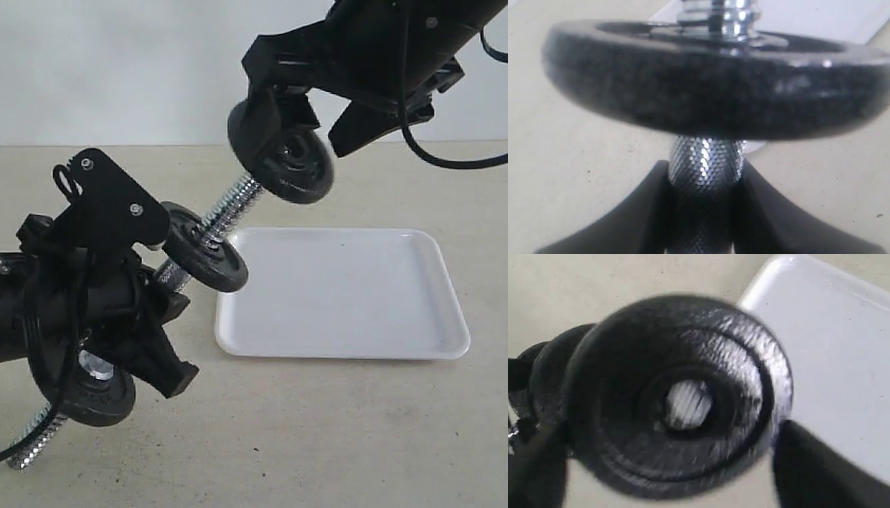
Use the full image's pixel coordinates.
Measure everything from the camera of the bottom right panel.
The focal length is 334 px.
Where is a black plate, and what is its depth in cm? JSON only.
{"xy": [679, 398], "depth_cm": 9.9}
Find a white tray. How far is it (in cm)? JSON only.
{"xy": [836, 331], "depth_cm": 34.1}
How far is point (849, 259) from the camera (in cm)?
34.9
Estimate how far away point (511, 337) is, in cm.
46.5
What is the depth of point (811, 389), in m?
0.34
